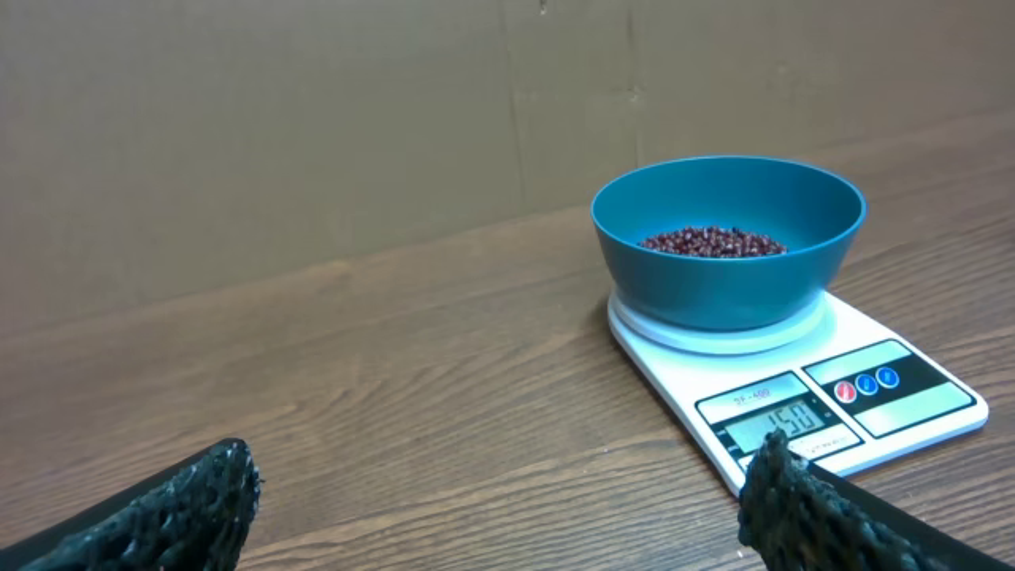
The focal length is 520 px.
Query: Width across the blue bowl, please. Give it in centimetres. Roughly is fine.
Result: 14 centimeters.
